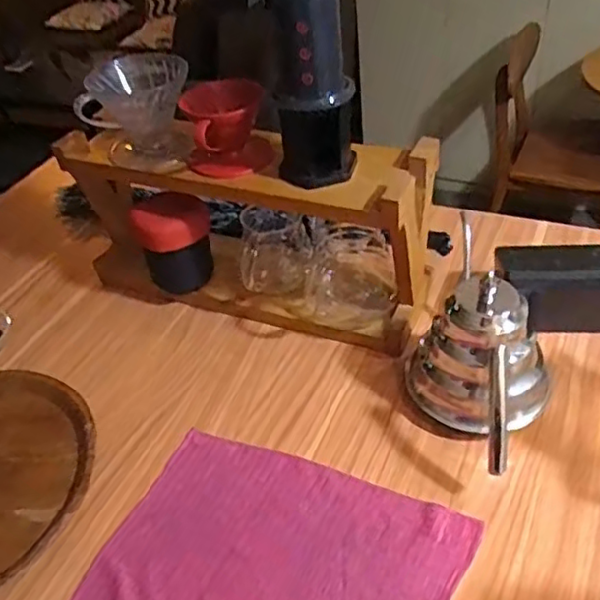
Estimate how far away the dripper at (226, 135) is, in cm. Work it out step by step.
Edges: (217, 80), (234, 177)
Physical span ≈ 10.7 cm
Apparent span = √((234 − 217)² + (177 − 80)²) = 98 px
Focal length ≈ 640 px
Depth = focal length × physical span ÷ apparent span = 640 × 10.7 ÷ 98 = 69.9 cm
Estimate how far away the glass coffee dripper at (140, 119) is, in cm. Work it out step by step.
Edges: (144, 52), (144, 171)
Physical span ≈ 13.4 cm
Apparent span = 171 − 52 = 119 px
Depth = focal length × physical span ÷ apparent span = 640 × 13.4 ÷ 119 = 72.1 cm
